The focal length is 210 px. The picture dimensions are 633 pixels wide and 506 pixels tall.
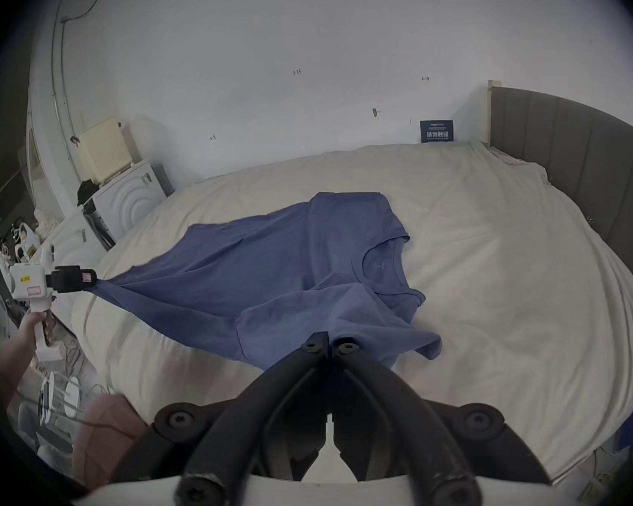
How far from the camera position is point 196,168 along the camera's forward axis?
1.27m

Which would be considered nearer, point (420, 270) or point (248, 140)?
point (420, 270)

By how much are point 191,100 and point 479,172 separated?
4.953 feet

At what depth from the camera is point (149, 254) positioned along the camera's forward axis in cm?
62.6

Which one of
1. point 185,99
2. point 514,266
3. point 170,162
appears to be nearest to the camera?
point 514,266

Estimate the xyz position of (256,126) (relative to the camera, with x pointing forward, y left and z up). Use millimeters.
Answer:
(1004, 338, 690)

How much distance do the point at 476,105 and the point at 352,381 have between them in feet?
4.05

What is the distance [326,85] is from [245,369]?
3.647 ft

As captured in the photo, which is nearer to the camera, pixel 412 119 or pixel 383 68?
pixel 383 68

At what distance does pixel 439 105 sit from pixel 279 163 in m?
0.86

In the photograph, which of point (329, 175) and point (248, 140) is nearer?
point (329, 175)

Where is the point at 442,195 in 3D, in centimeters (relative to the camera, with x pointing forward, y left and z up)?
(46.4, -31.9, 14.4)

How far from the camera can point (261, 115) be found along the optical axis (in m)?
0.96

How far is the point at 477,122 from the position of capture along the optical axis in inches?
28.40

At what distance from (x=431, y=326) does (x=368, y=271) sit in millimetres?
131

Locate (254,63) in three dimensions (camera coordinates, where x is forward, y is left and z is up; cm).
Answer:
(75.9, 33.3, 95.0)

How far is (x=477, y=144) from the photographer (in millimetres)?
658

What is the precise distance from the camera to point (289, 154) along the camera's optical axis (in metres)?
1.08

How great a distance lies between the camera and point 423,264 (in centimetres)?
33.4

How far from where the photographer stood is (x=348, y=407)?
0.241 feet

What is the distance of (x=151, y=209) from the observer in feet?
4.03

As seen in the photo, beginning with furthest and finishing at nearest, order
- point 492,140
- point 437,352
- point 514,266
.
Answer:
point 492,140 > point 514,266 > point 437,352

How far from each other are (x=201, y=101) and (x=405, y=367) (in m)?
1.49
